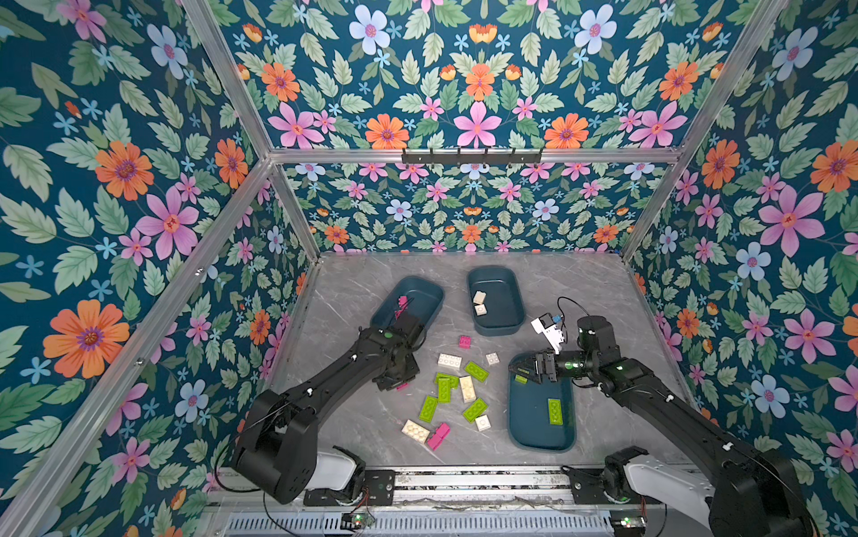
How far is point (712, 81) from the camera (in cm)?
81.2
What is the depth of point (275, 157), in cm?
94.1
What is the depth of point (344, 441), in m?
0.826
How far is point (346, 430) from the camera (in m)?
0.836
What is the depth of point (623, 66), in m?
0.783
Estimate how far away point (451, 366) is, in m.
0.934
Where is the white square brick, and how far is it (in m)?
(479, 296), 1.080 m
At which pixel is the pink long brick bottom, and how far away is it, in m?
(435, 441), 0.797 m
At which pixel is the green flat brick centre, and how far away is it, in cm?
(454, 381), 91.2 cm
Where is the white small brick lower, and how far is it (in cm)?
(483, 423), 84.0 cm
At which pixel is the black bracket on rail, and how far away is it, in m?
(431, 158), 0.934 m
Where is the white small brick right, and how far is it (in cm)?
(492, 359), 94.8 cm
